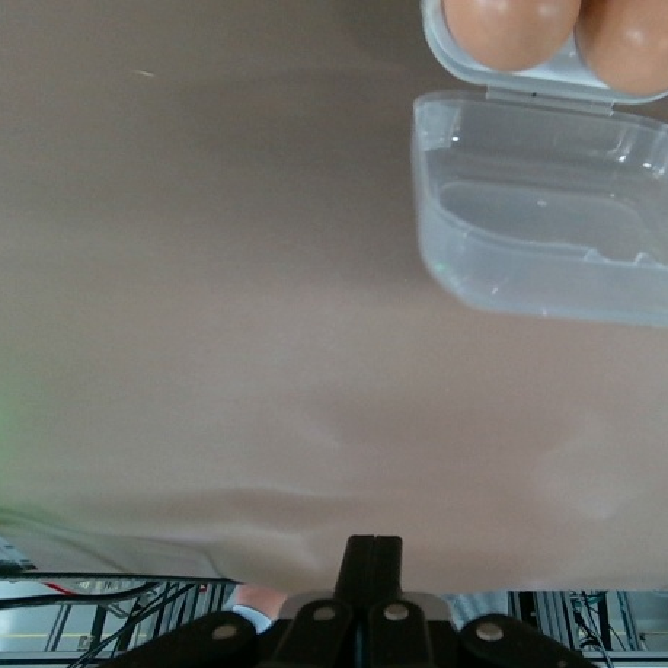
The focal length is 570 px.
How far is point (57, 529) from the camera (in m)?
0.537
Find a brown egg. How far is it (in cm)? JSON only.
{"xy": [510, 35], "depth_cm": 16.7}
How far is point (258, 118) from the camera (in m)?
0.240
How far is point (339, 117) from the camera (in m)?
0.240
